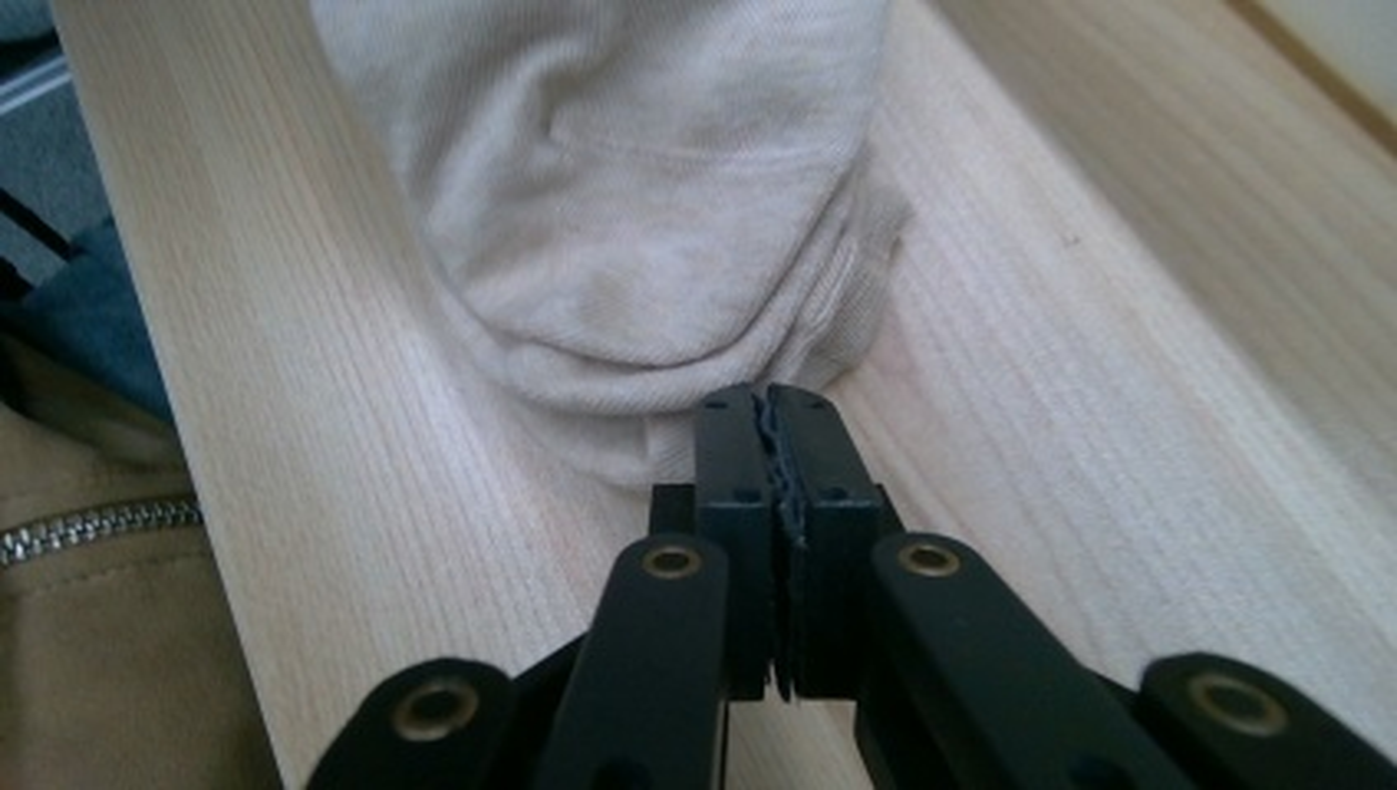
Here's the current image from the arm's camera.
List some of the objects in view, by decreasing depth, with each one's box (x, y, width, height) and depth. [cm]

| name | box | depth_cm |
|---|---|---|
| beige cloth | [0, 339, 277, 451] | 14.0 |
| beige cloth | [313, 0, 593, 484] | 11.0 |

